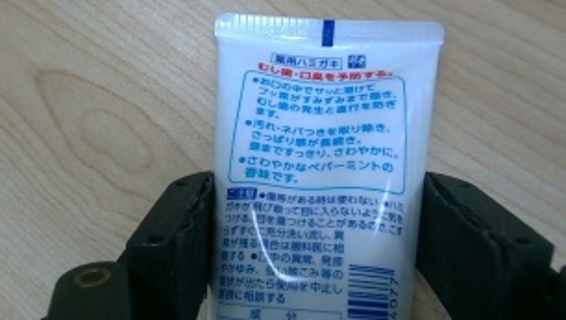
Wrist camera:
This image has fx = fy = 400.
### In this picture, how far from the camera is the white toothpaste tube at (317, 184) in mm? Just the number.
83

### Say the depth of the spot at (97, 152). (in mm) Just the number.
116

